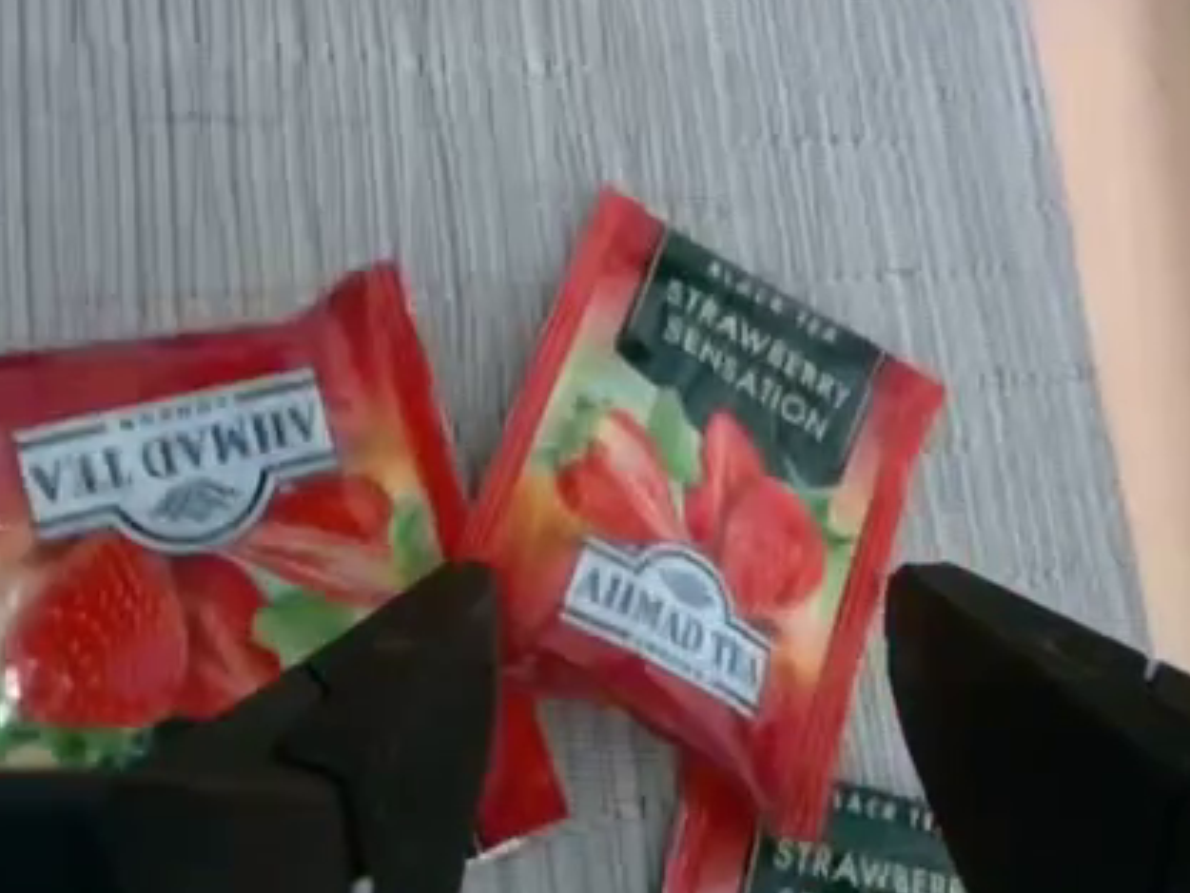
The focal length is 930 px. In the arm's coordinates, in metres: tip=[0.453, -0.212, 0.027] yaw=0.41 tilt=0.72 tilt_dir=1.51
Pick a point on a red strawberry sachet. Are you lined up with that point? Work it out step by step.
Red strawberry sachet: pixel (703, 540)
Where the gripper would land if lowered straight down: (644, 593)
Error right in the image ≈ 0.009 m
Error up in the image ≈ 0.008 m
Image right, in the arm's axes = (cos(yaw), sin(yaw)) = (cos(0.41), sin(0.41)) = (0.917, 0.399)
Image up, in the arm's axes = (-sin(yaw), cos(yaw)) = (-0.399, 0.917)
Move = error right × image right + error up × image up = 0.009 × (0.917, 0.399) + 0.008 × (-0.399, 0.917) = (0.005, 0.011) m
Goal = tip + move = (0.453, -0.212) + (0.005, 0.011) = (0.458, -0.201) m
Distance to move = √(0.005² + 0.011²) = 0.012 m
Lined up (within 0.02 m)? 0.012 < 0.02, so yes
